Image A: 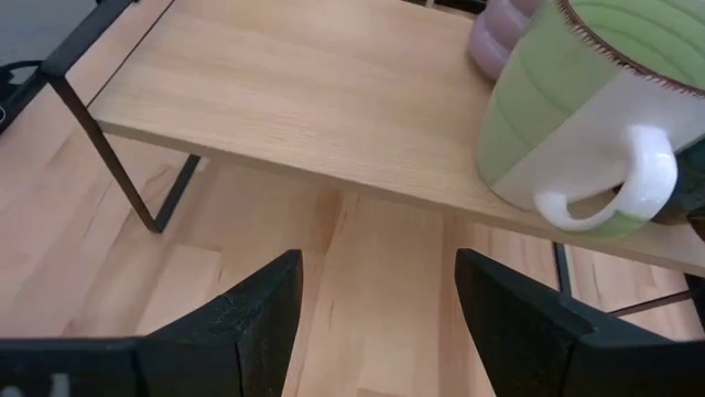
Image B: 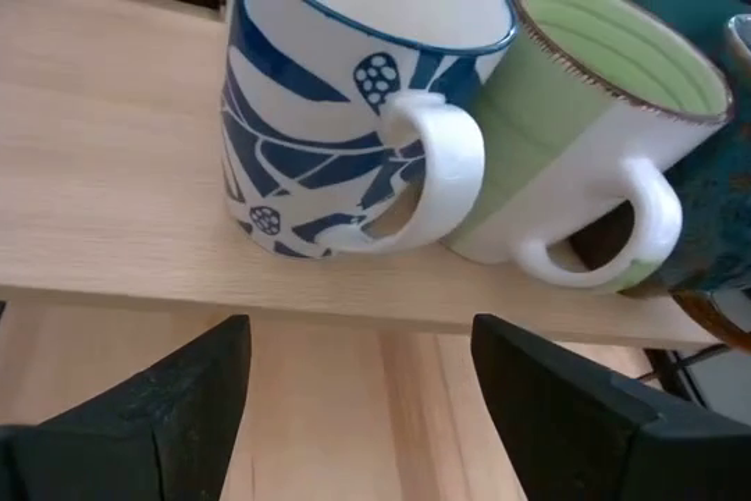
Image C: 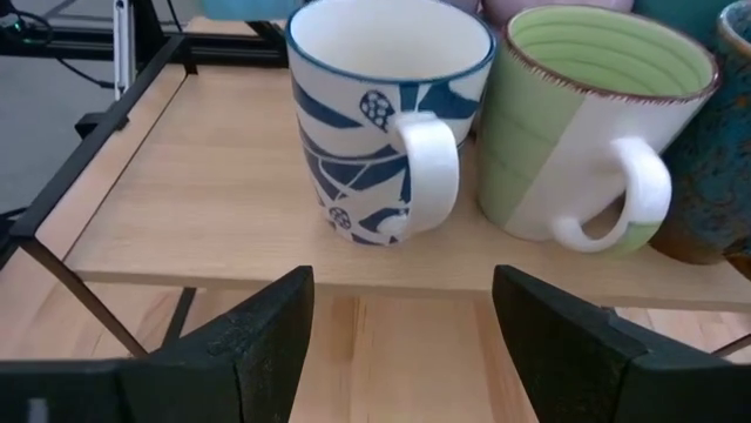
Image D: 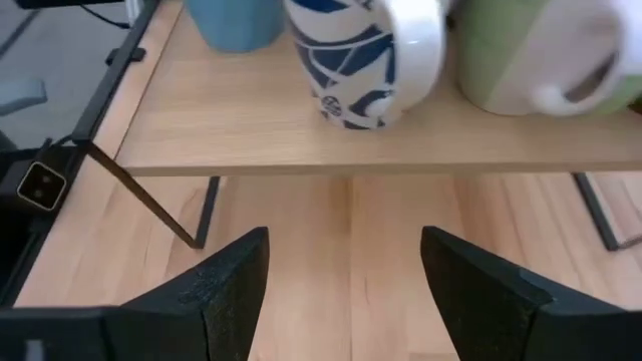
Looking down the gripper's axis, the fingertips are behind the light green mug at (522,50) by 72 mm.
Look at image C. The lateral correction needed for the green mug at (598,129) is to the right.
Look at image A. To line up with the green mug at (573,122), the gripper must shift right.
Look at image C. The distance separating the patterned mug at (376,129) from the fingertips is 61 mm.
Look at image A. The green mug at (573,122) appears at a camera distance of 146 mm.
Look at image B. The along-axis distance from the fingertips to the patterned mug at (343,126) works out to 35 mm.
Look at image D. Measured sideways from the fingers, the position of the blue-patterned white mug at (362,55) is 10 mm to the right.
